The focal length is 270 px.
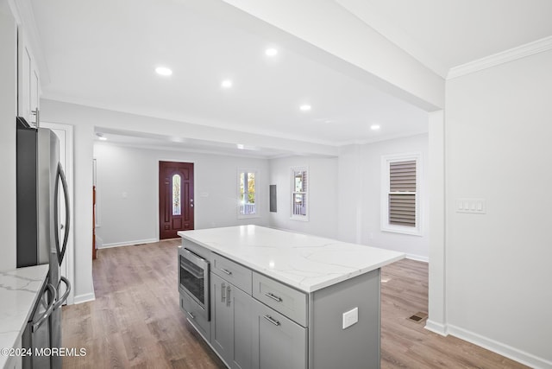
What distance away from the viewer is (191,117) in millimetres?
4043

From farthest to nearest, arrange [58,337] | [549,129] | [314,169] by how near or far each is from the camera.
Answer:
[314,169] > [549,129] > [58,337]

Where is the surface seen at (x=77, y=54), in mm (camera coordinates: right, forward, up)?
(-1618, 2223, 1060)

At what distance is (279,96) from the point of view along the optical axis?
3180 mm

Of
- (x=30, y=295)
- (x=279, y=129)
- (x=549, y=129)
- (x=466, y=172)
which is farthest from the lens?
(x=279, y=129)

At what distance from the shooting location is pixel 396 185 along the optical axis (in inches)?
217

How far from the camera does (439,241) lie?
2561 mm

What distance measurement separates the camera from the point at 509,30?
191 cm

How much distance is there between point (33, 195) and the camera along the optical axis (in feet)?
4.73

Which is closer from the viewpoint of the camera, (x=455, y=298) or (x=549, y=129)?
(x=549, y=129)

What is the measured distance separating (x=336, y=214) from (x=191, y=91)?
15.8 feet

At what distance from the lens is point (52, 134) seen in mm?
1611

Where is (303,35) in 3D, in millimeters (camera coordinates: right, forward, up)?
(137, 1377, 748)

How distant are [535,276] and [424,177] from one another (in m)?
3.11

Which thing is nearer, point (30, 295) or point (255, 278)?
point (30, 295)

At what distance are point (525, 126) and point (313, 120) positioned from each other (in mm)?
2634

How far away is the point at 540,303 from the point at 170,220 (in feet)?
22.1

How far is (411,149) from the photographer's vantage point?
5.20 m

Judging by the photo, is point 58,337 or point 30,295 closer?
point 30,295

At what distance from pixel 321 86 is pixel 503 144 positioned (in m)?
1.68

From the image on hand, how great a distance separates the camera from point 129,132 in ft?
12.1

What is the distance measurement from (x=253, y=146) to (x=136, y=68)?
256 centimetres

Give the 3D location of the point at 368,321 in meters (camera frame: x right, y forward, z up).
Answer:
(0.57, 1.69, -0.85)
